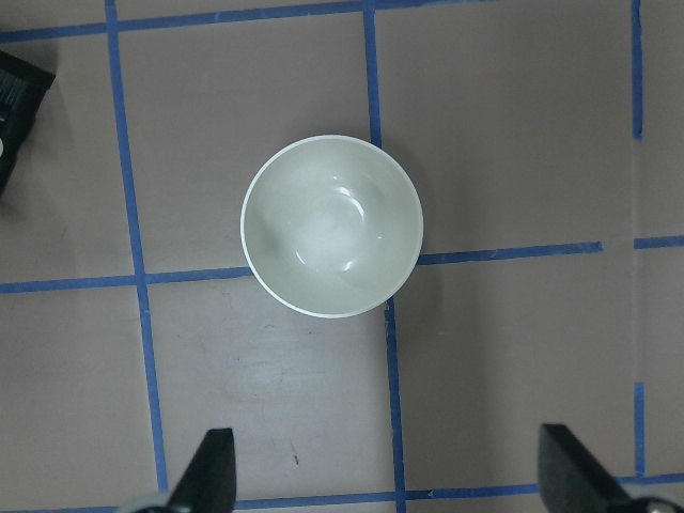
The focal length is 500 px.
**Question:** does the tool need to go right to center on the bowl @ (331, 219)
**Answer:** no

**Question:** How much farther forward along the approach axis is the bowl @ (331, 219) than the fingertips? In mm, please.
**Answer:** approx. 325 millimetres

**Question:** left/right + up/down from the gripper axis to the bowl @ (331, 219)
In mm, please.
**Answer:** left by 27 millimetres; up by 59 millimetres

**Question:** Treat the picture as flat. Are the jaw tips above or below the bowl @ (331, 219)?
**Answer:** below

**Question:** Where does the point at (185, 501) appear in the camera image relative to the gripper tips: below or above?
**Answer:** below

